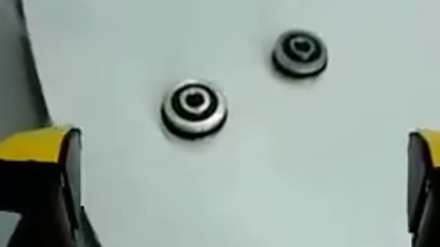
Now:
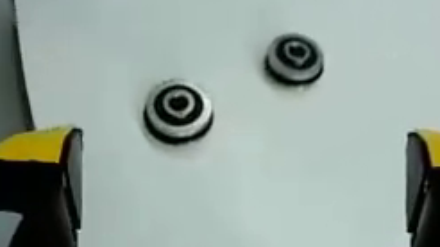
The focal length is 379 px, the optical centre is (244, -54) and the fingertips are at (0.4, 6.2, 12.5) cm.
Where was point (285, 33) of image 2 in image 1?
[290, 29]
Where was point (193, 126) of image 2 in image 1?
[208, 122]
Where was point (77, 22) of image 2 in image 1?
[82, 24]
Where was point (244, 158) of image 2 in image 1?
[254, 153]
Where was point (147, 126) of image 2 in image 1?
[164, 122]
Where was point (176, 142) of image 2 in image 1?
[192, 137]
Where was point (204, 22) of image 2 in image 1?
[211, 22]
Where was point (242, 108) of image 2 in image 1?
[252, 103]
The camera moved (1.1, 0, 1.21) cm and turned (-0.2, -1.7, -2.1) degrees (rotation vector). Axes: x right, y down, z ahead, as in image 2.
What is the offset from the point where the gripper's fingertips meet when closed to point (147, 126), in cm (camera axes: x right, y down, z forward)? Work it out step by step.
In image 1: (164, 122)
Lens distortion: too large to triangulate
Estimated depth ≈ 21.2 cm
Right of the camera ≈ -6.1 cm
Down from the camera ≈ 11.2 cm
Offset = (right, down, depth) - fingertips = (-6.1, 11.2, 21.2) - (0.4, 6.2, 12.5) = (-6.5, 5.0, 8.7) cm
Between the fingers? no
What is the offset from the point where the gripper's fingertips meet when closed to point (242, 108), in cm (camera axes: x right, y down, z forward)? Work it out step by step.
In image 1: (252, 103)
Lens distortion: large, but it mostly cancels out here
Without the rotation = (252, 103) rotated by (0.2, 1.7, 2.1) degrees = (258, 102)
Shift in x = 258 - 242 = 16 px
Pixels from centre = 258 - 244 = 14 px
Depth = (focal length · move right - pixels from centre · move ahead) / shift = (379 · 1.1 - 14 · 1.21) / 16 = (416.9 - 16.94) / 16 = 399.96 / 16 = 25.0 cm
Right of the camera ≈ -0.2 cm
Down from the camera ≈ 11.4 cm
Offset = (right, down, depth) - fingertips = (-0.2, 11.4, 25.0) - (0.4, 6.2, 12.5) = (-0.6, 5.2, 12.5) cm
Between the fingers? no
